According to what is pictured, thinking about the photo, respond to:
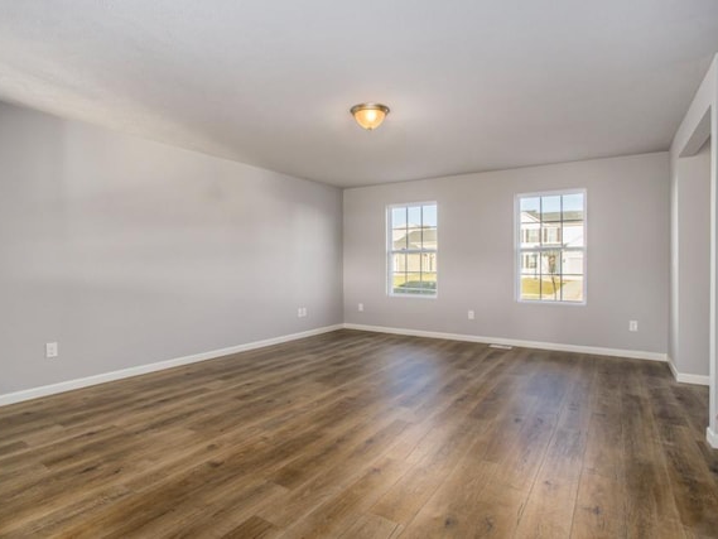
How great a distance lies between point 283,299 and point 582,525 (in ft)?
15.2

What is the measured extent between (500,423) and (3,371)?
3835mm

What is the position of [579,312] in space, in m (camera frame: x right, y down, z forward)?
(2.78, 0.54, 5.10)

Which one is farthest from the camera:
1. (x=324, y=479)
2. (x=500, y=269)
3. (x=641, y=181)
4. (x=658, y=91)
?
(x=500, y=269)

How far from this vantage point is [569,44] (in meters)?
2.38

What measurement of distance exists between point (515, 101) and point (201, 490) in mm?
3364

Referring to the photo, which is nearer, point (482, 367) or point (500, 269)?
point (482, 367)

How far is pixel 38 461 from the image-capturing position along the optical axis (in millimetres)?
2348

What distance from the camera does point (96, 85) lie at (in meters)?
2.95

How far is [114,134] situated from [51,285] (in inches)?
60.1

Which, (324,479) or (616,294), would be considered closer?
(324,479)

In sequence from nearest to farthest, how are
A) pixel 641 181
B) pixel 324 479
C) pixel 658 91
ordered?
1. pixel 324 479
2. pixel 658 91
3. pixel 641 181

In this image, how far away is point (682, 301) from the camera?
375 centimetres

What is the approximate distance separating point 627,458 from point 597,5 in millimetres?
2440

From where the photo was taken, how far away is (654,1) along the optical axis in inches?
78.6

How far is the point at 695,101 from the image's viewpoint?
3120 mm

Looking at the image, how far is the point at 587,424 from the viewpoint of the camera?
2819mm

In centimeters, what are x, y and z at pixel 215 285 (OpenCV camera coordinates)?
(-172, 20, 494)

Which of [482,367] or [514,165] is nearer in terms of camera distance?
[482,367]

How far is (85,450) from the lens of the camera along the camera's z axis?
2489 millimetres

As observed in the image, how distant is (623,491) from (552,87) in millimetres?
2613

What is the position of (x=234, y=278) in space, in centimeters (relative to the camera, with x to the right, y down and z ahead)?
(-157, 11, 516)

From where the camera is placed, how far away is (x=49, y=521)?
1784 mm
